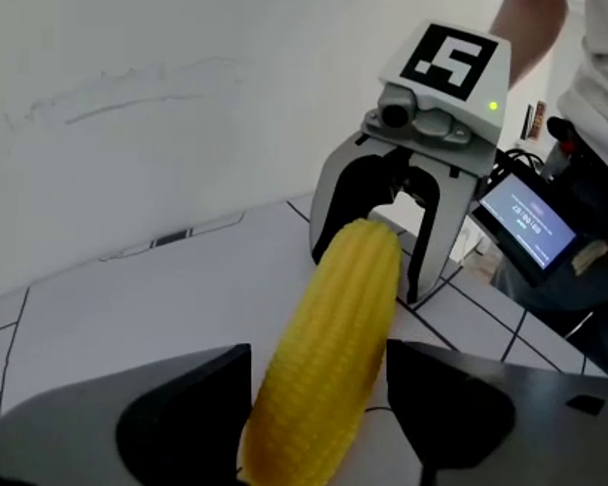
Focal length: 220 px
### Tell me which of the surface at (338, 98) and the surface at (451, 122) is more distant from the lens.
surface at (338, 98)

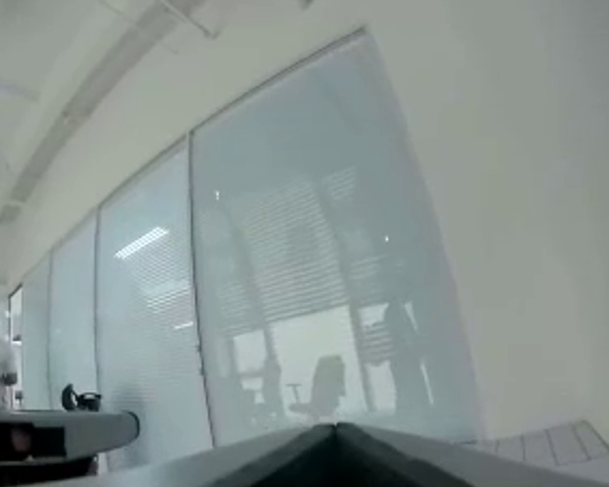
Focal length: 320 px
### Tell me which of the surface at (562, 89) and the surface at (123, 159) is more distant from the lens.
surface at (123, 159)

